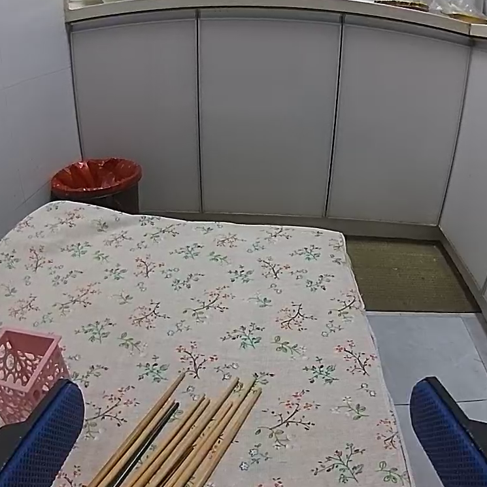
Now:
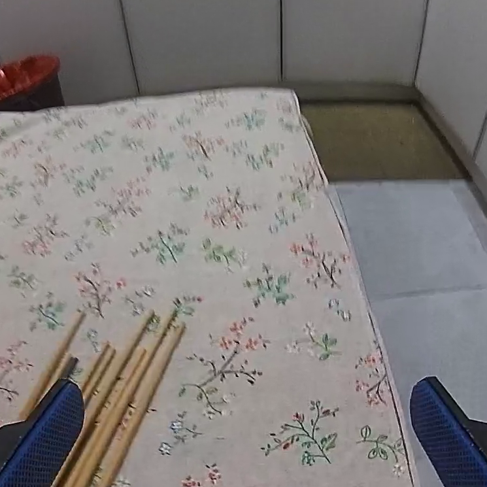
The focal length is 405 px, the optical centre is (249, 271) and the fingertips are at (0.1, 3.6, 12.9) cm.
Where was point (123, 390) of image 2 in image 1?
[214, 427]
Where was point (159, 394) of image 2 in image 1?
[241, 432]
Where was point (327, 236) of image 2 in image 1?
[362, 343]
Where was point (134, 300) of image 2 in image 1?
[224, 370]
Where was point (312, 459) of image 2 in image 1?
[345, 479]
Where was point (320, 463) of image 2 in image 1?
[351, 482]
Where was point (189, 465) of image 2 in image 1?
[260, 478]
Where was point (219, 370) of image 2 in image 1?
[284, 420]
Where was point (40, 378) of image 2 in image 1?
[148, 413]
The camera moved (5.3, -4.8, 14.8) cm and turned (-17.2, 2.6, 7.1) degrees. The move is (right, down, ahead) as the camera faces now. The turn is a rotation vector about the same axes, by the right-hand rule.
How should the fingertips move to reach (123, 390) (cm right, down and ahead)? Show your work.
In image 1: (214, 427)
Lens distortion: large, but it has little effect on this depth
Corrected for the turn = (214, 427) rotated by (17.2, -2.6, -7.1) degrees = (209, 303)
Disparity in y = 303 − 390 = -87 px
Pixels from centre = 303 − 271 = 32 px
Depth = (focal length × move down − pixels from centre × move ahead) ÷ disparity = (405 × (-4.8) − 32 × 14.8) ÷ (-87) = (-1944 − 473.6) ÷ (-87) = -2417.6 ÷ (-87) = 27.8 cm
Right of the camera ≈ -9.2 cm
Down from the camera ≈ 8.7 cm
From the fingertips = (right, down, depth) − fingertips = (-9.2, 8.7, 27.8) − (0.1, 3.6, 12.9) = (-9.3, 5.1, 14.9) cm
Would the fingertips close on that exact spot? no
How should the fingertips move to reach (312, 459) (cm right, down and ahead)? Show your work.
In image 1: (345, 479)
Lens distortion: too large to triangulate
Estimated depth ≈ 24.7 cm
Right of the camera ≈ 4.2 cm
Down from the camera ≈ 12.6 cm
From the fingertips = (right, down, depth) − fingertips = (4.2, 12.6, 24.7) − (0.1, 3.6, 12.9) = (4.1, 9.0, 11.8) cm
Would the fingertips close on that exact spot? no
